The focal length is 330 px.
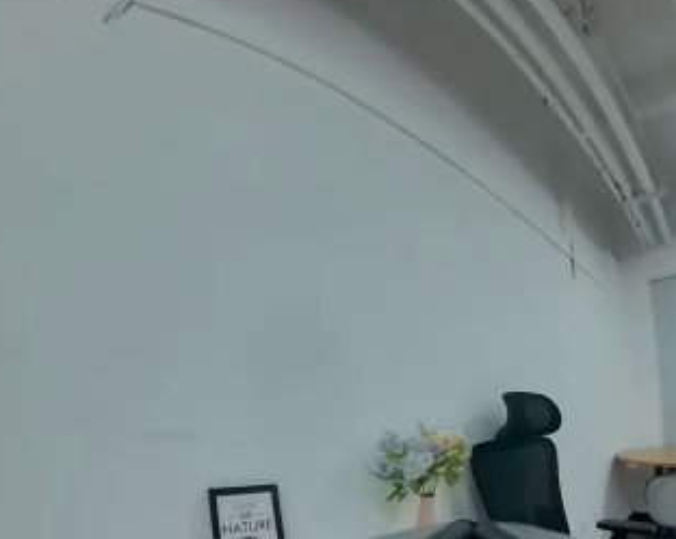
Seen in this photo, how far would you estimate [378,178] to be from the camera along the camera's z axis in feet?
3.67

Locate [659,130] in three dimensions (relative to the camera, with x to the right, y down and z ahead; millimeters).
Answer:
(2453, -1396, 1901)

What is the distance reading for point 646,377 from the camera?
6.239 feet

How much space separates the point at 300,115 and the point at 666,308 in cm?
322.3

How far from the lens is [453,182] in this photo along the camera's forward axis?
4.377 feet

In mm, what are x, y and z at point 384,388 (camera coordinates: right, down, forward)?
(118, 327, 872)

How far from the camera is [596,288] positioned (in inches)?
78.01

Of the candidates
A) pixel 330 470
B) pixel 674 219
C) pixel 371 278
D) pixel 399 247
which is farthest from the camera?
pixel 674 219

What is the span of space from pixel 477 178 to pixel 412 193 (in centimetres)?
47.7

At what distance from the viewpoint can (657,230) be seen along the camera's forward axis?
2.11 metres

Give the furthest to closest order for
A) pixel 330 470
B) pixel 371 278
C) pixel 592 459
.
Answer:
1. pixel 592 459
2. pixel 371 278
3. pixel 330 470

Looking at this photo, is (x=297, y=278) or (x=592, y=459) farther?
(x=592, y=459)

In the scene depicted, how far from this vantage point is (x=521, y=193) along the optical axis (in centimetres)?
165.2

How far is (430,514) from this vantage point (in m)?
0.67

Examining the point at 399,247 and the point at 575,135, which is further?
the point at 575,135

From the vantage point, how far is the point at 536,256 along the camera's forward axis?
5.105 ft

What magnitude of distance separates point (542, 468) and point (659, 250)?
282.0 cm

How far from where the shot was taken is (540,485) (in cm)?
86.6

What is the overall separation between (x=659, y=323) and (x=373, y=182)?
9.590ft

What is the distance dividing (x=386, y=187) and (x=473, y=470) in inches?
38.69

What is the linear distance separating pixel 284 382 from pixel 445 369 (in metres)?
0.53

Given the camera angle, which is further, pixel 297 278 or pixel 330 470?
pixel 297 278

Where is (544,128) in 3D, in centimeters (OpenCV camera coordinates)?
(145.4, -117.6, 219.0)
